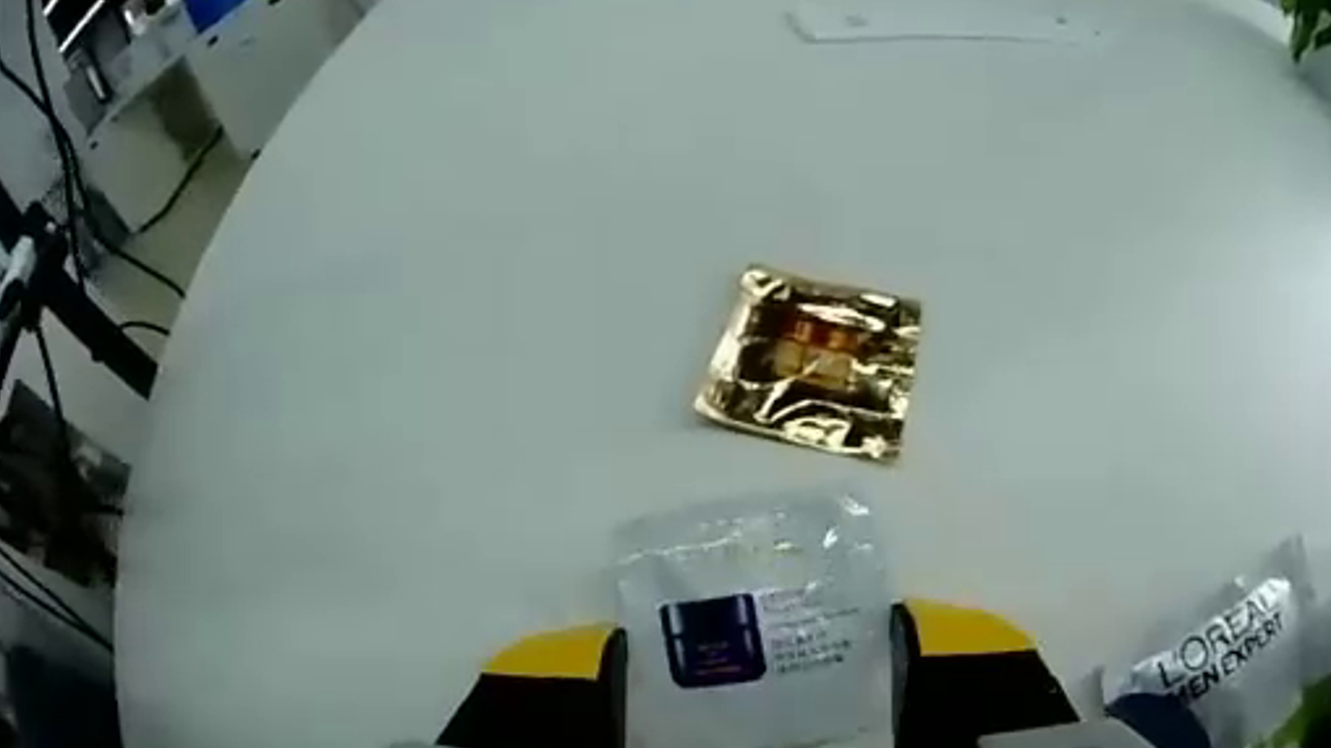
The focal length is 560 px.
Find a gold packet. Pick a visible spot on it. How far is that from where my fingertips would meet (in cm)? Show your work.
Where the fingertips would meet: pixel (733, 571), depth ≈ 12.4 cm
Gold packet: pixel (817, 359), depth ≈ 17.7 cm
Forward = object depth − fingertip depth = 17.7 − 12.4 = 5.3 cm
Right of the fingertips ≈ 2.6 cm
Down from the fingertips ≈ -5.0 cm
Total distance = √(forward² + right² + down²) = √(5.3² + 2.6² + (-5.0)²) = 7.7 cm
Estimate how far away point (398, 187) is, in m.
0.251
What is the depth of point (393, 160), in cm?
26.7
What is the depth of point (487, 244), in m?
0.218
